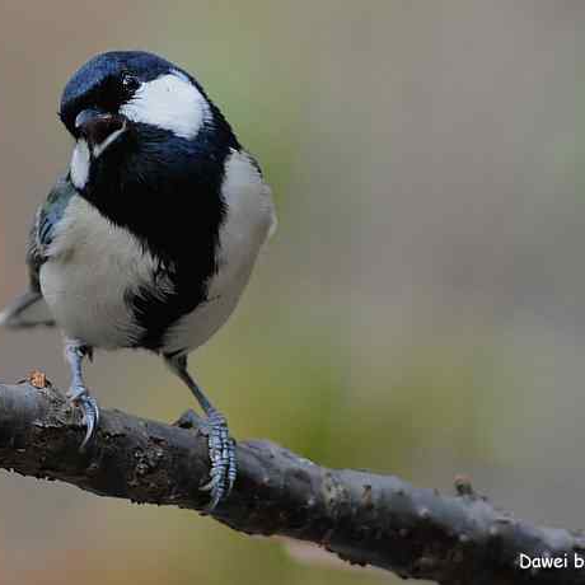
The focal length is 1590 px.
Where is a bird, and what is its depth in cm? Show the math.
Pixel: (144, 230)
Edge pixels: (140, 51), (209, 509)
Span in the image = sqrt((209 - 140)^2 + (509 - 51)^2) = 463 px
Physical span ≈ 8.9 cm
Distance from the camera = focal length * physical span / span in the image = 1590 * 8.9 / 463 = 30.6 cm
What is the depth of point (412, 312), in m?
0.38
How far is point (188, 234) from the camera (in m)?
0.30
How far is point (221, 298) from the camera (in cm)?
31.4
